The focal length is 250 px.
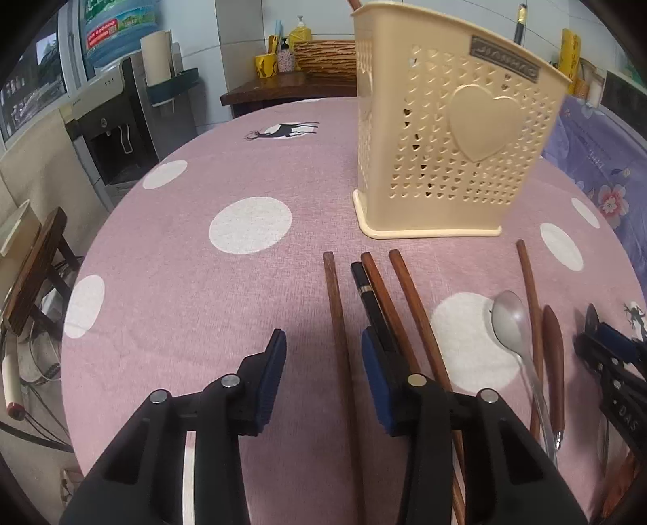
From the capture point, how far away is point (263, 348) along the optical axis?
0.438ft

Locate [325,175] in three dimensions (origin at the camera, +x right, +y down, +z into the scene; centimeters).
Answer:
(0.2, -9.6, 23.6)

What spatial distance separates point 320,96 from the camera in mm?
582

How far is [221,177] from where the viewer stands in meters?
0.246

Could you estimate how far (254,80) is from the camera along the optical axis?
27.71 inches

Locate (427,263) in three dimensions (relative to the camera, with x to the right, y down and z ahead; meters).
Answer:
(0.074, -0.006, 0.166)

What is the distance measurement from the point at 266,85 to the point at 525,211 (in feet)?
2.596

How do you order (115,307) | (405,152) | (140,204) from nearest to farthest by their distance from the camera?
1. (405,152)
2. (115,307)
3. (140,204)

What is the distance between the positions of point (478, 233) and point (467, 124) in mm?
103

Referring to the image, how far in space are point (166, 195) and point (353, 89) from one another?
0.587 meters

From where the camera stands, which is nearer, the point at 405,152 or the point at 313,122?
the point at 405,152

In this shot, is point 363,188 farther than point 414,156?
Yes

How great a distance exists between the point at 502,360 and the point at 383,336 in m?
0.082

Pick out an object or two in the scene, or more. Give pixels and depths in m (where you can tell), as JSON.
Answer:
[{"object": "black chopstick", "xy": [370, 299], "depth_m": 0.144}, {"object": "water dispenser", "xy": [117, 133]}]

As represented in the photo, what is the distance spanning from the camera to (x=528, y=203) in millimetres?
217

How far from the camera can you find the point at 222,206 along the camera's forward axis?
0.699 ft

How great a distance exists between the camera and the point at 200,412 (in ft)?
0.179

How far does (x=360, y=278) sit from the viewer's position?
15.3cm
